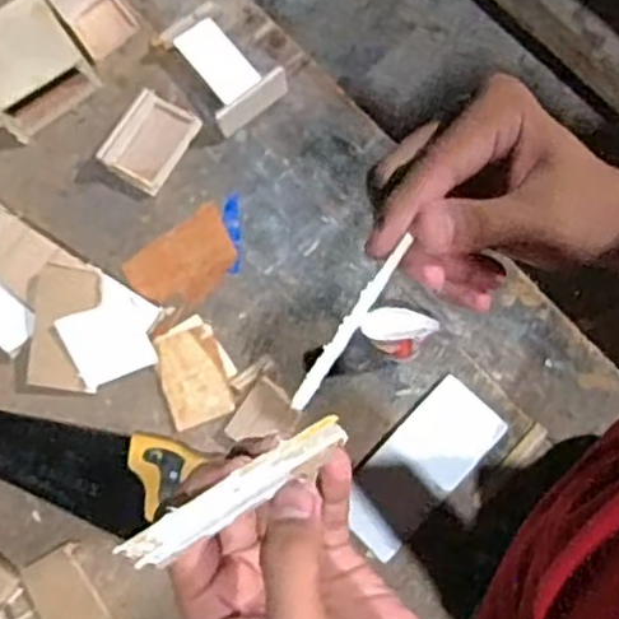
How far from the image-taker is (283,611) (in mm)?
278

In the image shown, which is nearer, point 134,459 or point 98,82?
point 134,459

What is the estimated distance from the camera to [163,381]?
0.803 metres

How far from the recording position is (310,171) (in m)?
0.829

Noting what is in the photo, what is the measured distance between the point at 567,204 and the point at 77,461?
593mm

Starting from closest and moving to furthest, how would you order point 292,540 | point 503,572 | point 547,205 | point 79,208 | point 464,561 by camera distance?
1. point 292,540
2. point 547,205
3. point 503,572
4. point 464,561
5. point 79,208

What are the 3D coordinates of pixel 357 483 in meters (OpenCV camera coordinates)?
(0.043, 0.156, 0.731)

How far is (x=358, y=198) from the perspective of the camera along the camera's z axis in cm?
81.0

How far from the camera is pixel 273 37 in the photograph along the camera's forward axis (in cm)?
87.3

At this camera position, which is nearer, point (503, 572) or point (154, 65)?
point (503, 572)

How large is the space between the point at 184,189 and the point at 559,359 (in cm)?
40.3

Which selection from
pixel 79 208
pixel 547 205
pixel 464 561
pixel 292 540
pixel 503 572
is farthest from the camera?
pixel 79 208

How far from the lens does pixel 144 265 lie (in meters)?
0.829

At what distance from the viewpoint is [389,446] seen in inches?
29.01

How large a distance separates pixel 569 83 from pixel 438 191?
4.670 feet

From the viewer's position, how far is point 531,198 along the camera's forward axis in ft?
1.092

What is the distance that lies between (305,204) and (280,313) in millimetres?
111

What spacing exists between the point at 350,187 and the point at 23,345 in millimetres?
346

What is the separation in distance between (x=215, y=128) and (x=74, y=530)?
0.411 m

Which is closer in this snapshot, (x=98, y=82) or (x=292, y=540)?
(x=292, y=540)

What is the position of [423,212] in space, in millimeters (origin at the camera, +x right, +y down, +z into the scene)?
(44, -37, 319)

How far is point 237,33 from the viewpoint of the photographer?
89.1cm

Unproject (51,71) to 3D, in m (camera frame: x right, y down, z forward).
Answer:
(-0.242, -0.223, 0.833)
